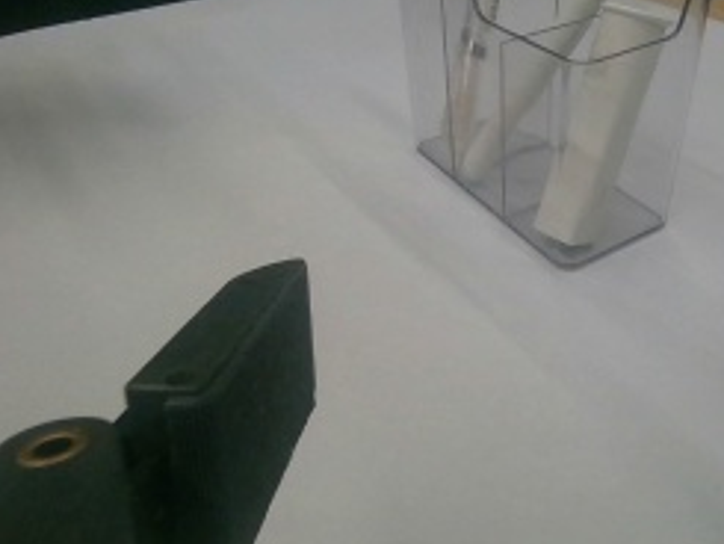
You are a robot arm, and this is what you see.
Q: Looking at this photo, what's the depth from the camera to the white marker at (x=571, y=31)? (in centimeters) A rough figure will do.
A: Roughly 23 centimeters
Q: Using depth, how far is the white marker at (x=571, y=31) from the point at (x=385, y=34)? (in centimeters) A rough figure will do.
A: Roughly 26 centimeters
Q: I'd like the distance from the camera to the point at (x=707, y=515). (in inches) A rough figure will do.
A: Roughly 6 inches
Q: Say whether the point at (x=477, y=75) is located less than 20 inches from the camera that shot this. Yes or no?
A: Yes
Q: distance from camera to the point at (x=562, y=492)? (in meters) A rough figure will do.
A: Roughly 0.18 meters
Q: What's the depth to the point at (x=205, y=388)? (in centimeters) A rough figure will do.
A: Roughly 7 centimeters
